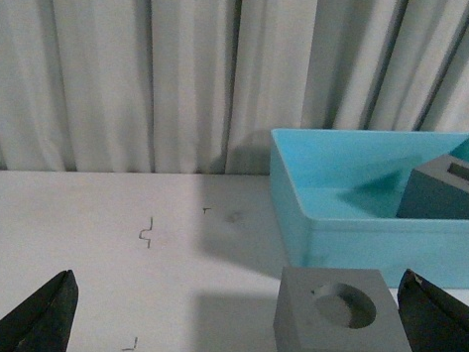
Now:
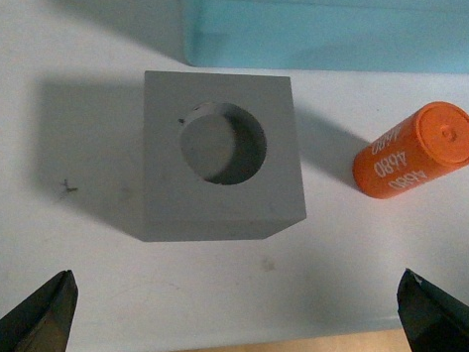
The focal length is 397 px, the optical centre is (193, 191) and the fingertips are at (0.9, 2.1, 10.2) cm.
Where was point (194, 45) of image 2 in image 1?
[304, 266]
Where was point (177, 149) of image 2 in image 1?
[314, 307]
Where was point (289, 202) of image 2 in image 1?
[402, 340]
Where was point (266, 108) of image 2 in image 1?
[368, 286]
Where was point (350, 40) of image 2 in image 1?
[412, 257]
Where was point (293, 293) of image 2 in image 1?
out of view
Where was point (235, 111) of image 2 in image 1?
[346, 290]
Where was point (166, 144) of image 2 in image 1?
[306, 303]
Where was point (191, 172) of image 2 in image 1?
[327, 321]
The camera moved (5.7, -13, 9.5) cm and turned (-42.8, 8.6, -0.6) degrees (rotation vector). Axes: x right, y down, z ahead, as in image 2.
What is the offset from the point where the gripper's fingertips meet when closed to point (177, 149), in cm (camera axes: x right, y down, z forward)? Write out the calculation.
In image 1: (314, 307)
Lens distortion: small
With the camera's turn undone = (314, 307) rotated by (42.8, -8.6, 0.6) degrees = (255, -5)
Shift in y = -5 - 149 = -154 px
Pixels from centre = -5 - 191 = -196 px
Depth = (focal length × move down - pixels from centre × move ahead) / shift = (397 × (-13) - (-196) × 9.5) / (-154) = (-5161 - (-1862)) / (-154) = -3299 / (-154) = 21.4 cm
Right of the camera = (x - centre x) × depth / focal length = (177 - 193) × 21.4 / 397 = -0.9 cm
Down from the camera = (y - centre y) × depth / focal length = (149 - 191) × 21.4 / 397 = -2.3 cm
From the fingertips = (right, down, depth) - fingertips = (-0.9, -2.3, 21.4) - (0.9, 2.1, 10.2) = (-1.8, -4.4, 11.2) cm
Would the fingertips close on that exact spot? no
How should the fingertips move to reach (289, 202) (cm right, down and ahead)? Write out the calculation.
In image 1: (402, 340)
Lens distortion: small
With the camera's turn undone = (402, 340) rotated by (42.8, -8.6, 0.6) degrees = (331, 30)
Shift in y = 30 - 202 = -172 px
Pixels from centre = 30 - 191 = -161 px
Depth = (focal length × move down - pixels from centre × move ahead) / shift = (397 × (-13) - (-161) × 9.5) / (-172) = (-5161 - (-1529.5)) / (-172) = -3631.5 / (-172) = 21.1 cm
Right of the camera = (x - centre x) × depth / focal length = (289 - 193) × 21.1 / 397 = 5.1 cm
Down from the camera = (y - centre y) × depth / focal length = (202 - 191) × 21.1 / 397 = 0.6 cm
From the fingertips = (right, down, depth) - fingertips = (5.1, 0.6, 21.1) - (0.9, 2.1, 10.2) = (4.2, -1.5, 10.9) cm
Would the fingertips close on that exact spot? no
